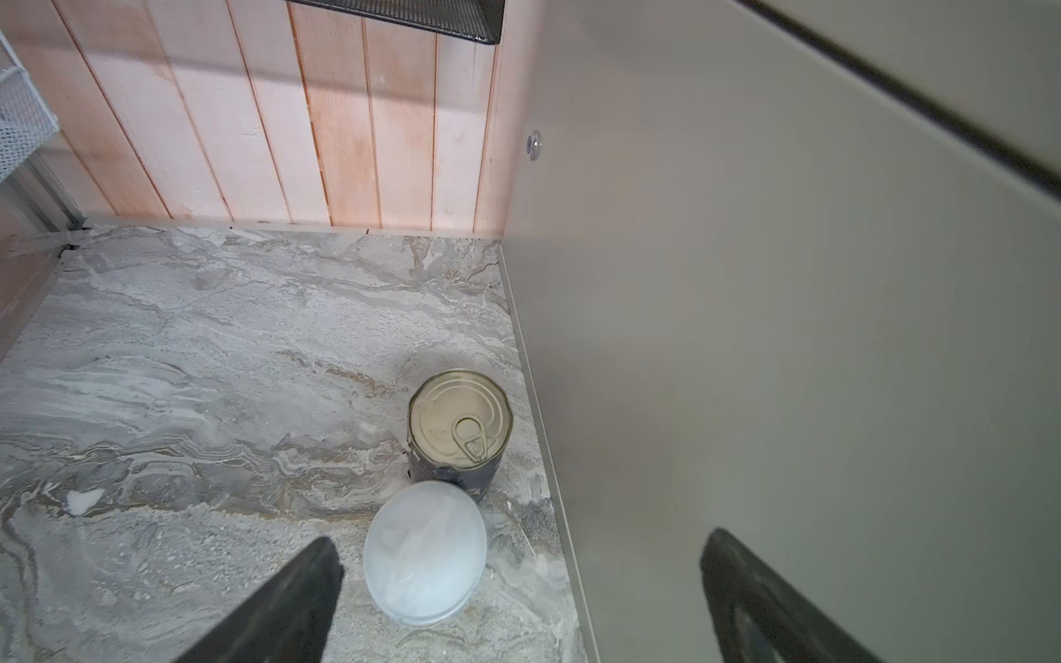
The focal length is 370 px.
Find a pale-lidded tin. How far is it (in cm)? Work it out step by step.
Location: (458, 406)
Endpoints: (408, 415), (506, 445)
Size in pixels = sqrt((506 - 408)^2 + (445 - 415)^2) = 102 px
Real size: about 7.0 cm
Depth = focal length * real size / size in pixels = 370 * 7.0 / 102 = 25.4 cm
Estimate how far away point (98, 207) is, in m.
0.448
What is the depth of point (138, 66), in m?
0.364
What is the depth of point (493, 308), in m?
0.474
